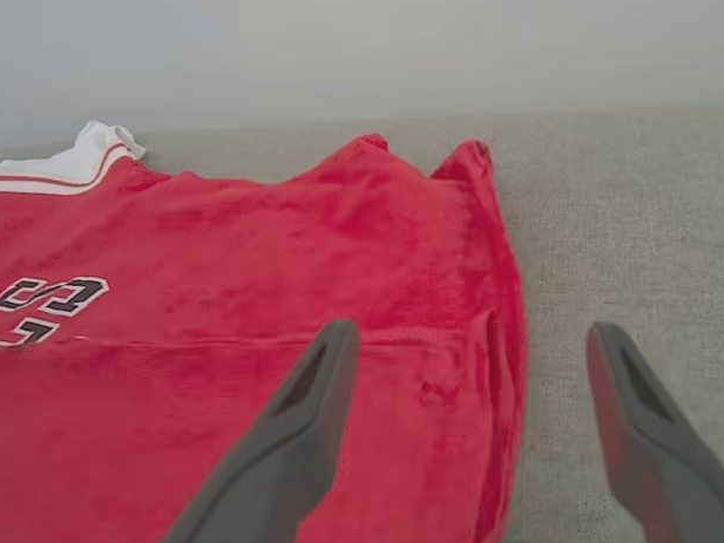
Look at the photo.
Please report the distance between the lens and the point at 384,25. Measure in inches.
Somewhere near 19.4 inches.
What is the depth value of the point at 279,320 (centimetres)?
Estimated at 26.3 centimetres.
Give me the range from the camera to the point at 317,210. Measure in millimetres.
Somewhere near 302 millimetres.
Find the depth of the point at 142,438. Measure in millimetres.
Roughly 243 millimetres from the viewpoint.
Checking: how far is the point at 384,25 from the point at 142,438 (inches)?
Best guess: 15.1 inches.
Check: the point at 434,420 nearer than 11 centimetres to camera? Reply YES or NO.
NO
